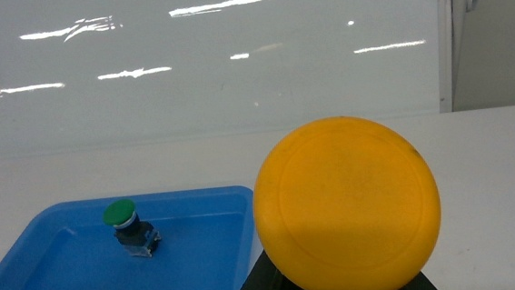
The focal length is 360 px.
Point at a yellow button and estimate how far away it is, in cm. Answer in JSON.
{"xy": [348, 202], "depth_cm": 6.9}
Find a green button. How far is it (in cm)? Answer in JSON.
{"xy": [122, 209], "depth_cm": 42.1}
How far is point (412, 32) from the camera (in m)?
0.57
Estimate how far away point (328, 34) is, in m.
0.58
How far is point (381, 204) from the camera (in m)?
0.07
